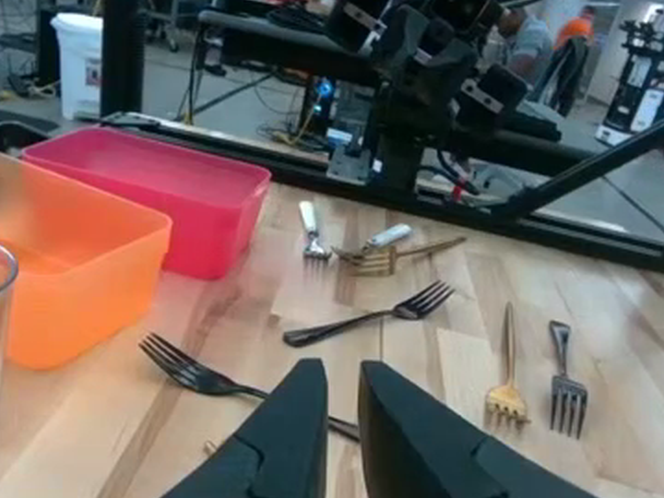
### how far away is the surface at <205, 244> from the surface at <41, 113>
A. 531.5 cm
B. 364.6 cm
B. 364.6 cm

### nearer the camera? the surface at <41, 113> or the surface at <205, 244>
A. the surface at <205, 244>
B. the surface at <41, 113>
A. the surface at <205, 244>

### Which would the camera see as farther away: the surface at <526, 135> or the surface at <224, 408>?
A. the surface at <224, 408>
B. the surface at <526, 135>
B. the surface at <526, 135>

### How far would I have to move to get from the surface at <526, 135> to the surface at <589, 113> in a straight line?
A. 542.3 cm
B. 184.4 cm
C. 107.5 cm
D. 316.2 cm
A. 542.3 cm

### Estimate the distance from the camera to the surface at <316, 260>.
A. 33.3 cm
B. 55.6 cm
B. 55.6 cm

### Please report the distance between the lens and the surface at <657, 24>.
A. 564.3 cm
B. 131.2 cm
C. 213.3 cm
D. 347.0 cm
A. 564.3 cm

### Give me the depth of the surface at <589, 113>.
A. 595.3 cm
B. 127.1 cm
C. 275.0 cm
A. 595.3 cm

